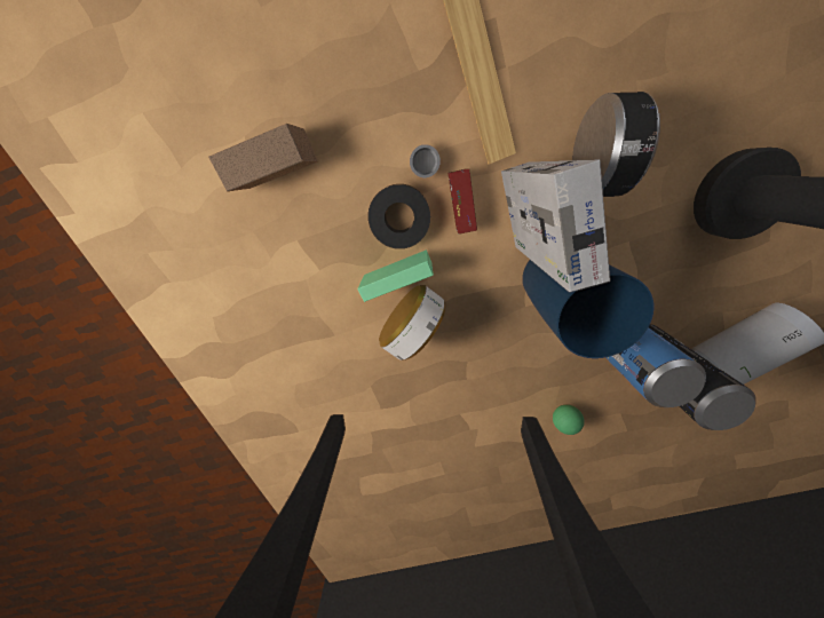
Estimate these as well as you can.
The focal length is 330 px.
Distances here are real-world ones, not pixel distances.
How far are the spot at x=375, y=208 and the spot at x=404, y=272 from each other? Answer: 75mm
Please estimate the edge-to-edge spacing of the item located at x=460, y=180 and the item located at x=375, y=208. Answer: 26mm
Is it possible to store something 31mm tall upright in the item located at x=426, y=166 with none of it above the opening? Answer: nope
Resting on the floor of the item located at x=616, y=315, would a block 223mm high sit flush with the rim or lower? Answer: nope
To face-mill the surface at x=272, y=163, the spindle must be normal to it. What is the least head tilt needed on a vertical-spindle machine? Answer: 0°
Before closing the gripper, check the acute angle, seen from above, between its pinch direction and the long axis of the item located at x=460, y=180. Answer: 80°
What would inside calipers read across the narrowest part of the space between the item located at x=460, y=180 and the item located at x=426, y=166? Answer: 12mm
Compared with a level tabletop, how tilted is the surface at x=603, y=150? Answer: 90°
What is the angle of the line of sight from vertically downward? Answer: 23°
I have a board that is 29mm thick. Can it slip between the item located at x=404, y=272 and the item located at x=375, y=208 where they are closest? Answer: nope
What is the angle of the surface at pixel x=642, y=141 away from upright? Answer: 86°
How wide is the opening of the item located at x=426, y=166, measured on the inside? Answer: 25mm
